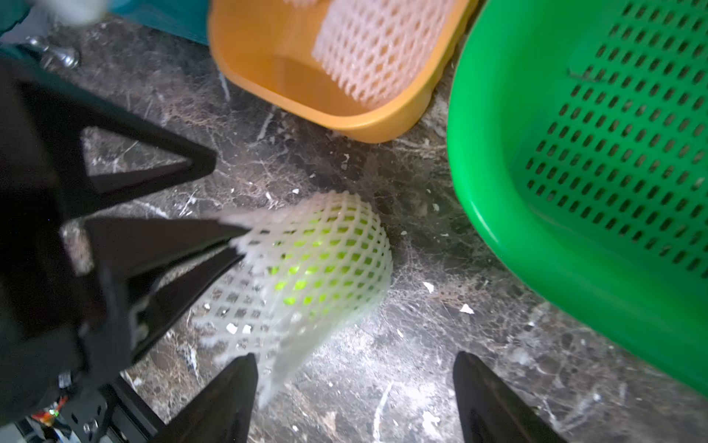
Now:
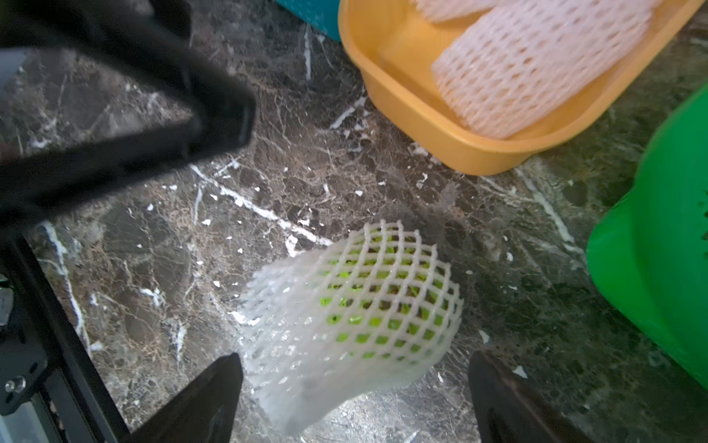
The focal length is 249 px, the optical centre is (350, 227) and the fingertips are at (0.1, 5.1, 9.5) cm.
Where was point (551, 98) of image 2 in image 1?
[417, 48]
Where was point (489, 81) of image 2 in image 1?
[355, 54]
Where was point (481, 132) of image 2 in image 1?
[370, 102]
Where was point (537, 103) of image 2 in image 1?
[406, 59]
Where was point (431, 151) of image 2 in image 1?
[344, 133]
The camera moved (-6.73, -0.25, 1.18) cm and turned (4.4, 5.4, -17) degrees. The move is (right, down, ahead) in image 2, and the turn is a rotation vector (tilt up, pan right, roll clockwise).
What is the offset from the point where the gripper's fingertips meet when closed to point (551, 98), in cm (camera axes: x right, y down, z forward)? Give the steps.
Match in image 1: (417, 48)
Lens distortion: small
With the camera's turn undone = (417, 48) rotated by (-4.4, -5.4, 17) degrees = (433, 101)
Disparity in x = 433 − 551 = -118 px
Pixels from centre = 433 − 350 = 83 px
Depth = (focal length × move right − pixels from centre × move ahead) ÷ disparity = (249 × (-6.73) − 83 × 1.18) ÷ (-118) = (-1675.77 − 97.94) ÷ (-118) = -1773.71 ÷ (-118) = 15.0 cm
Right of the camera ≈ 12.2 cm
Down from the camera ≈ -7.4 cm
From the fingertips = (right, down, depth) − fingertips = (12.2, -7.4, 15.0) − (0.1, 5.1, 9.5) = (12.1, -12.5, 5.5) cm
If I closed now, would that point be between the fingertips? no
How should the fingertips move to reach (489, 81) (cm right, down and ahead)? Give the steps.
Match in image 1: (355, 54)
Lens distortion: small
With the camera's turn undone = (355, 54) rotated by (-4.4, -5.4, 17) degrees = (377, 87)
Disparity in x = 377 − 489 = -112 px
Pixels from centre = 377 − 350 = 27 px
Depth = (focal length × move right − pixels from centre × move ahead) ÷ disparity = (249 × (-6.73) − 27 × 1.18) ÷ (-112) = (-1675.77 − 31.86) ÷ (-112) = -1707.63 ÷ (-112) = 15.2 cm
Right of the camera ≈ 8.5 cm
Down from the camera ≈ -8.3 cm
From the fingertips = (right, down, depth) − fingertips = (8.5, -8.3, 15.2) − (0.1, 5.1, 9.5) = (8.4, -13.4, 5.7) cm
If I closed now, would that point be between the fingertips? no
